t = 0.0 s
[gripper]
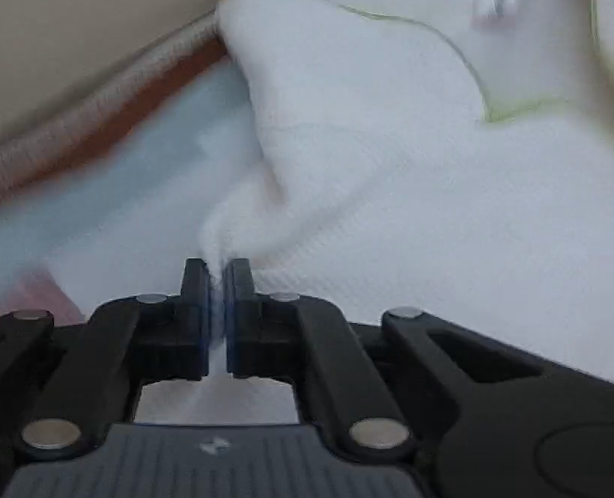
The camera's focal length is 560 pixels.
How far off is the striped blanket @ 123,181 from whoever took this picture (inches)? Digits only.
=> 7.0
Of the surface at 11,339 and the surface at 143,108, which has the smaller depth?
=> surface at 11,339
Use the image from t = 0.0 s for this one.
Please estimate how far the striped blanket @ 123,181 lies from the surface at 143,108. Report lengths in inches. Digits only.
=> 1.3
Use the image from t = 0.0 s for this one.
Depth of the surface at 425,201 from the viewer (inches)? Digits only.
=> 7.0
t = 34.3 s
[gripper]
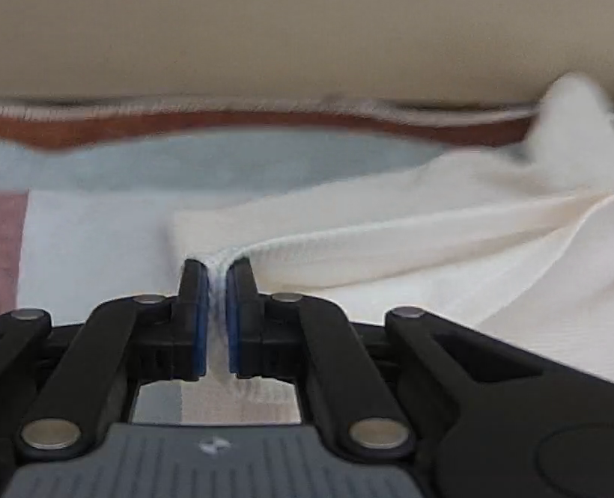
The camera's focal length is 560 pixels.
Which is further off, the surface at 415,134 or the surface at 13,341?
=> surface at 415,134
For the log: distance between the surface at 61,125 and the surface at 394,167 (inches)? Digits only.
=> 6.4
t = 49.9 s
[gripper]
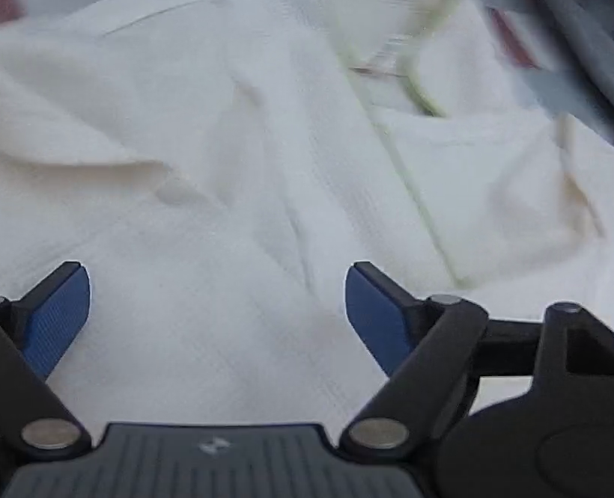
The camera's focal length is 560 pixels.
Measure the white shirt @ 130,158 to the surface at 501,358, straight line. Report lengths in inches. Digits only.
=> 4.9
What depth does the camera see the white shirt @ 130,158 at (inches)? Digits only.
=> 6.7
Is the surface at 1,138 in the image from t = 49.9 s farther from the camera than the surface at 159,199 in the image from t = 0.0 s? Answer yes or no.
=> no
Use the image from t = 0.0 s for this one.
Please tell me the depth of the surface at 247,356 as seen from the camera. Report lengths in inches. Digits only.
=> 4.2
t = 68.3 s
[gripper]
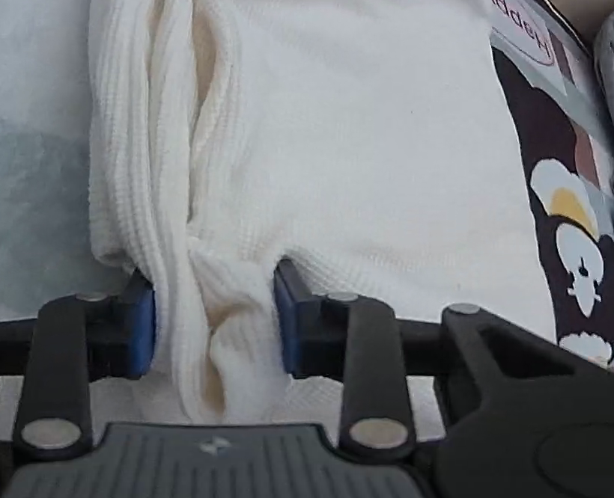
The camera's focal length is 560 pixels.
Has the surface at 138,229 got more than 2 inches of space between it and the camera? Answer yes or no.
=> yes
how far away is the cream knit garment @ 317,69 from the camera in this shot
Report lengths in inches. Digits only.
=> 9.9
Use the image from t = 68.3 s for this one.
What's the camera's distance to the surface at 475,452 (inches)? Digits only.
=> 2.6
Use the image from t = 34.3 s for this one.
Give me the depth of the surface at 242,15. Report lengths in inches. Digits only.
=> 9.7
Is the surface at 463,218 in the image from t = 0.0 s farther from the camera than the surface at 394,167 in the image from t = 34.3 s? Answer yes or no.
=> no
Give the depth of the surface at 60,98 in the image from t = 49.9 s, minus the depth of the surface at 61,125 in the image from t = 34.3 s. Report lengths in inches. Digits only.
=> -2.8
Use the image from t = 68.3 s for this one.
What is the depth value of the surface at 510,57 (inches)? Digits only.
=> 19.1
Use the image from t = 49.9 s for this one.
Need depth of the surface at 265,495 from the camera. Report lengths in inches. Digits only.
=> 2.2
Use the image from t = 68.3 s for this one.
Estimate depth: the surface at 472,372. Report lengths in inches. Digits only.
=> 3.3
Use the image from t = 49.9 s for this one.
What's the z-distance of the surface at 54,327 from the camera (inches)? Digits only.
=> 4.5
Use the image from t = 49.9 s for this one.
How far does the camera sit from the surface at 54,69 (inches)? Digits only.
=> 6.5
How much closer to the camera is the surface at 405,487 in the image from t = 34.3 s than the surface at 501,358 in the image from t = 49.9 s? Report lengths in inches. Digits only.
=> 1.8
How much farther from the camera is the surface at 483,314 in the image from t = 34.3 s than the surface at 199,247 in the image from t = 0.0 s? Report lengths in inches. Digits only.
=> 1.8
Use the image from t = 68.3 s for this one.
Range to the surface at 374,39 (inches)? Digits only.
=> 11.1
